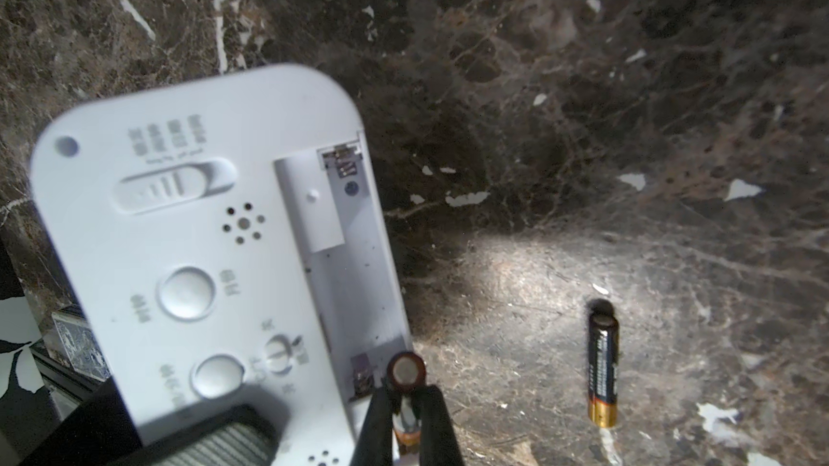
Question: Quick one: lateral offset from the jaws to the battery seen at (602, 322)?
[a] left 7.4 cm
[b] right 7.4 cm
Answer: b

Question: From this vantage point, how far off is the battery?
[a] 25.6 cm
[b] 12.1 cm
[c] 54.1 cm
Answer: b

